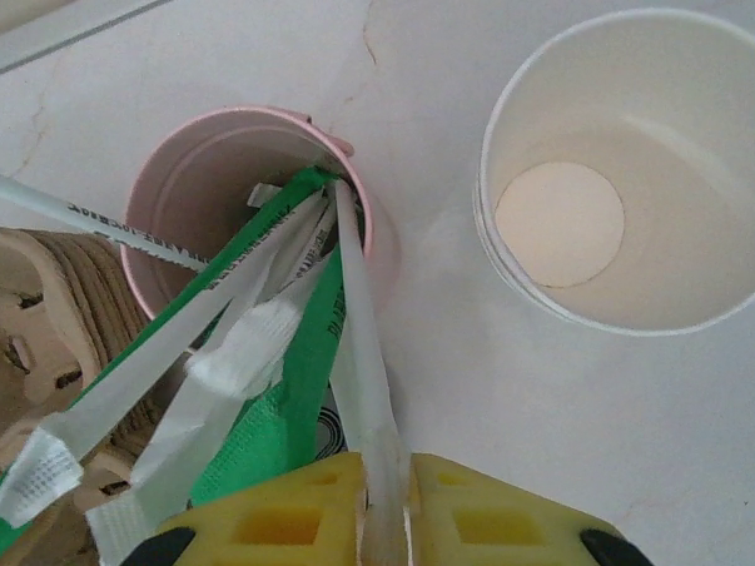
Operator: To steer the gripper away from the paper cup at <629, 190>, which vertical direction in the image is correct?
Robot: down
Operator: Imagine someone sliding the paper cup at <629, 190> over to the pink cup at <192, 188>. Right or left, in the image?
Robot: left
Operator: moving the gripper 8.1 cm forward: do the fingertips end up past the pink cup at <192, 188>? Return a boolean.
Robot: false
